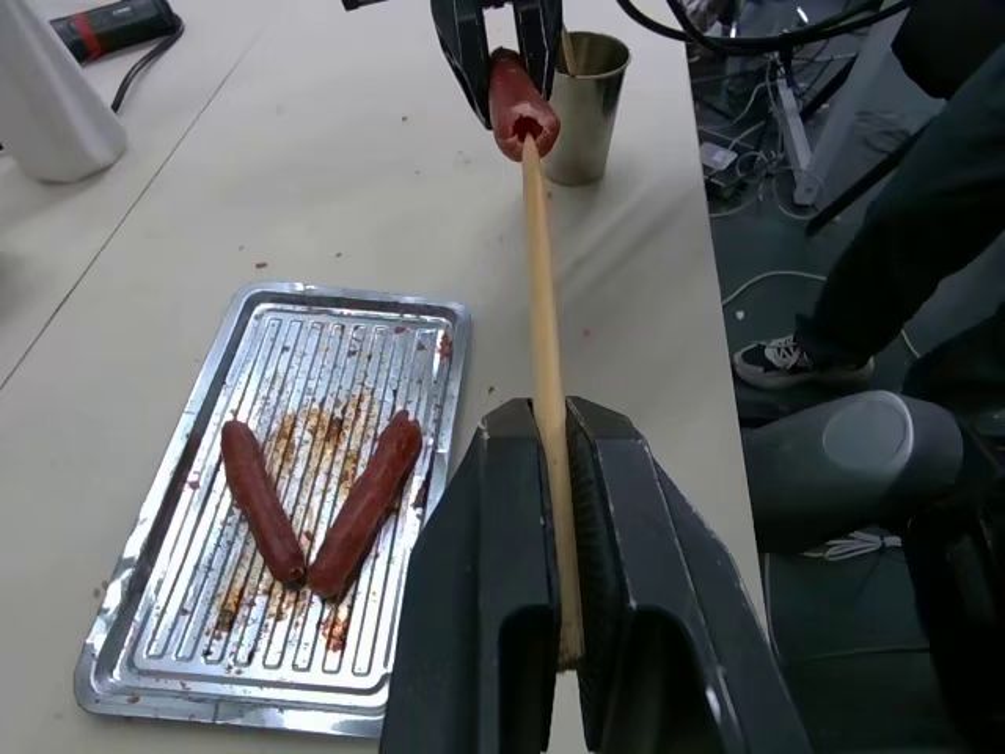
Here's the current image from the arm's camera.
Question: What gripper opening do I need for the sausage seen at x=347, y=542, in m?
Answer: approximately 0.019 m

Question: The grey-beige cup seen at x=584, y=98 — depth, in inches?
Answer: approximately 15.1 in

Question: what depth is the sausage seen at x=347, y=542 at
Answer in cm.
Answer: approximately 26.0 cm

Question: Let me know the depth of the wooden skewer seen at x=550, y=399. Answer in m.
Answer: approximately 0.093 m

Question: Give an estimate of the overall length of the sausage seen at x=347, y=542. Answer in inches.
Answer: approximately 3.5 in

